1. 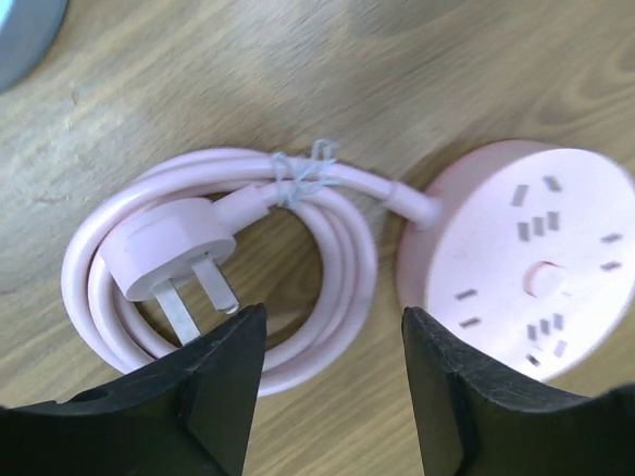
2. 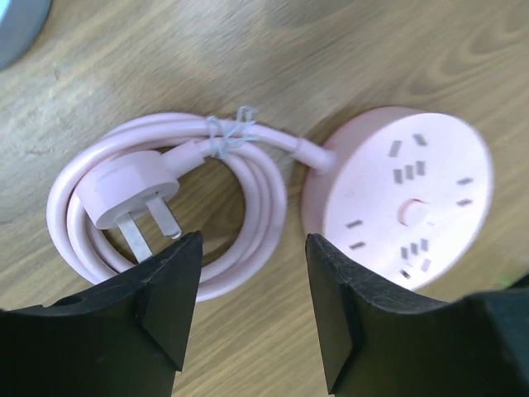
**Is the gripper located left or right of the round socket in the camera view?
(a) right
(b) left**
(b)

